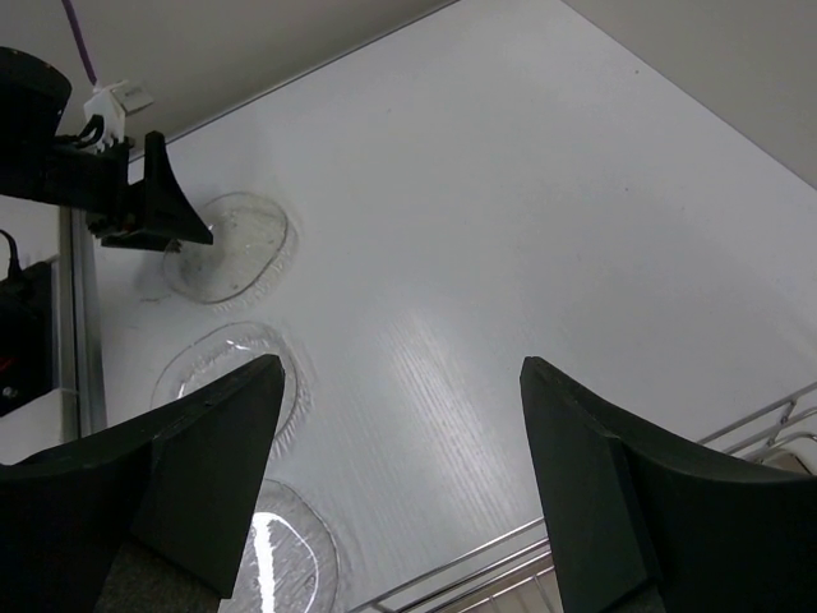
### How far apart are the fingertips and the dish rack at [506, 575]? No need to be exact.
27 cm

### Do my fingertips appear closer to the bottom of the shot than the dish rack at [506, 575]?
no

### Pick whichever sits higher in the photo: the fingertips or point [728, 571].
the fingertips

